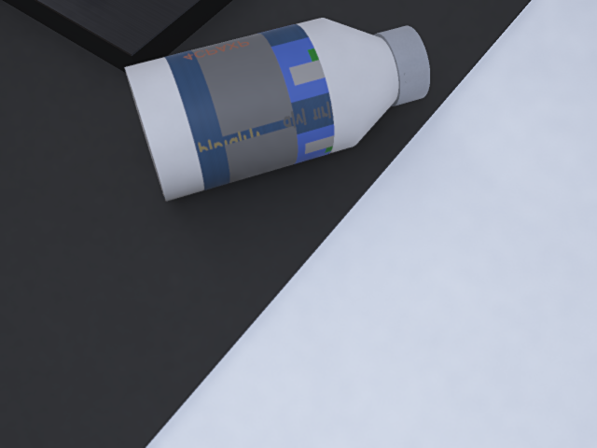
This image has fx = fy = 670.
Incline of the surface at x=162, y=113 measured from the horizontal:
30 deg
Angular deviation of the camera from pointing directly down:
32 deg
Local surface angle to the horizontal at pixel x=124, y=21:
0 deg
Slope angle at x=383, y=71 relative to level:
51 deg
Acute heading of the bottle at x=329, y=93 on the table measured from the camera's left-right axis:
20 deg
